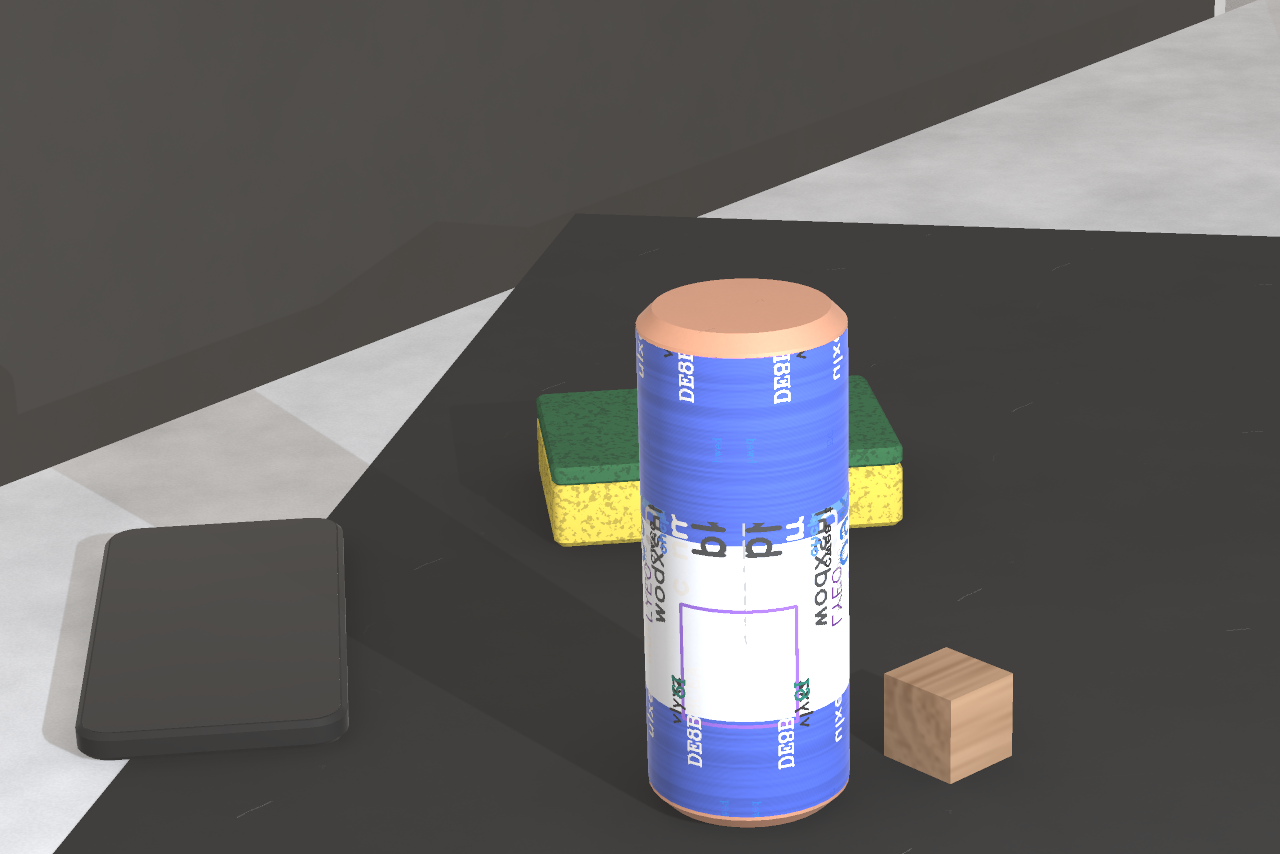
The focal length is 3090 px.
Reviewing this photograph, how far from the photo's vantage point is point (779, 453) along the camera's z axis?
0.757 metres

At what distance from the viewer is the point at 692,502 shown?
0.764m

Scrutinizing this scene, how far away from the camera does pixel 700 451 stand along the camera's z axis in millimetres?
758

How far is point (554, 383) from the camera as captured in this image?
1127 mm

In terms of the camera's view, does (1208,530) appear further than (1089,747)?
Yes

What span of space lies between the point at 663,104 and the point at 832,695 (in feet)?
3.118

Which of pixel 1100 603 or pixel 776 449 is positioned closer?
pixel 776 449

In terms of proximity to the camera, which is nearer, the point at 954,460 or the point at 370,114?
the point at 954,460

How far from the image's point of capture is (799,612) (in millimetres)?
773

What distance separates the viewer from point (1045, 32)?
2016 millimetres

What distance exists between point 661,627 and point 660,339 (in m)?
0.077

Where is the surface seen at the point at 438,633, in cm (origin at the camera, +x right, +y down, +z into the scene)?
(-6.0, 6.1, 91.7)

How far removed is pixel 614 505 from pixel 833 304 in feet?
0.712

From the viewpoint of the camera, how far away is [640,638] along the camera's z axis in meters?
0.909

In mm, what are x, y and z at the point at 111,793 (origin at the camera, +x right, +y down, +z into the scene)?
(-141, 98, 823)

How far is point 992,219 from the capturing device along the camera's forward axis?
1312 mm

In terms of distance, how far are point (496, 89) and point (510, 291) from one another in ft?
1.240
